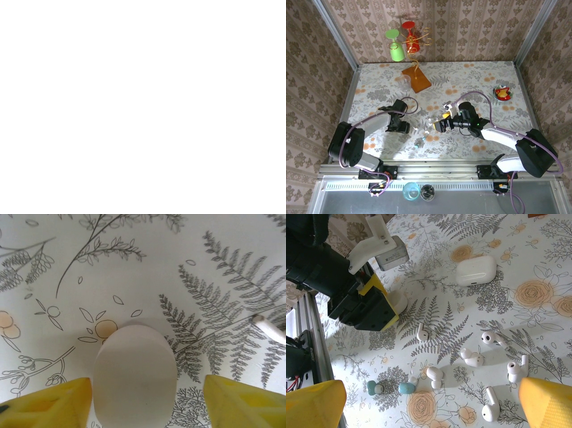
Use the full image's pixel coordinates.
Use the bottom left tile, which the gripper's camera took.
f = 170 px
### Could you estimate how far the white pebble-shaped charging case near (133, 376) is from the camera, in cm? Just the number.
7.7

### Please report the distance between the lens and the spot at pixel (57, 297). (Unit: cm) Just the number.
9.4

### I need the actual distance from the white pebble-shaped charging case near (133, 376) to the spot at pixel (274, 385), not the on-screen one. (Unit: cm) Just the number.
9.8

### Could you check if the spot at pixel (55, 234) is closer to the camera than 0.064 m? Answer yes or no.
No

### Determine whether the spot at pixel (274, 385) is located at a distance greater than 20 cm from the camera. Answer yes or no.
No

